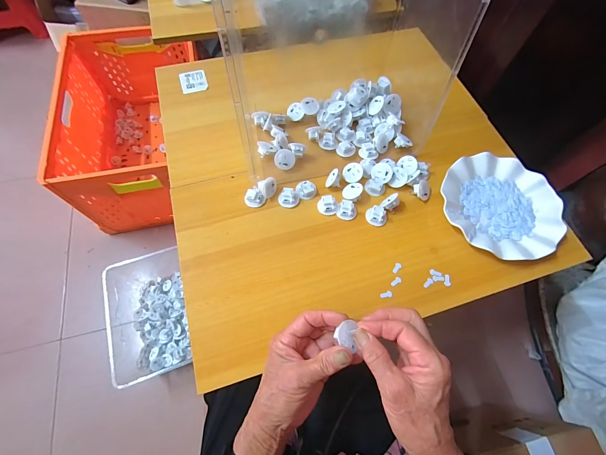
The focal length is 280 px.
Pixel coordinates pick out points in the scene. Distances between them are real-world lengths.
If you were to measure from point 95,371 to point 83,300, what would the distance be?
0.698 ft

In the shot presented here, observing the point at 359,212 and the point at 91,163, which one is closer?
the point at 359,212

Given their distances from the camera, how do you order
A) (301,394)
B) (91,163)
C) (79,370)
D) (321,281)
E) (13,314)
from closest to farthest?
(301,394) < (321,281) < (79,370) < (91,163) < (13,314)

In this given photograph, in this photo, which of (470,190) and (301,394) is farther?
(470,190)

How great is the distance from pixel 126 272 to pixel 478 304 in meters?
1.082

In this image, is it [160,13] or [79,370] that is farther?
[79,370]

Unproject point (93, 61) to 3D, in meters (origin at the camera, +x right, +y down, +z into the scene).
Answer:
(-0.726, -0.575, 0.980)

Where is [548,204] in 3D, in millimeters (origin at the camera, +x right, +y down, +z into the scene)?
(398, -37, 458)

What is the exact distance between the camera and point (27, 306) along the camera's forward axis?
1.153 m

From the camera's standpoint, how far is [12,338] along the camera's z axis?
43.60 inches

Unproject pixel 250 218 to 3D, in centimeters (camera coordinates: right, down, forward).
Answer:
(-8.1, -1.4, 44.0)

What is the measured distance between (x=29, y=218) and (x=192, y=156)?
1.152 m

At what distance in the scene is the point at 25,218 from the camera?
3.715ft

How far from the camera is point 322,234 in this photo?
43.4 centimetres

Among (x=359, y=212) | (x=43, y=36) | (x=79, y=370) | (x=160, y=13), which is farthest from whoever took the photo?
(x=43, y=36)

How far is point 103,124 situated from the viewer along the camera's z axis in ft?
3.397

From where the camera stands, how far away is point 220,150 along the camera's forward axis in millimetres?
479

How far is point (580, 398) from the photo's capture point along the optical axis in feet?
2.205

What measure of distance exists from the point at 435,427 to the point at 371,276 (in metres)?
0.194

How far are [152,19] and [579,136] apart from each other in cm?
133.8

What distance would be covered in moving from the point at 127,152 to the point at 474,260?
1171 millimetres

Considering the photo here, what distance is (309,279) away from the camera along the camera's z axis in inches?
15.88

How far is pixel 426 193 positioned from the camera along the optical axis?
1.504 feet
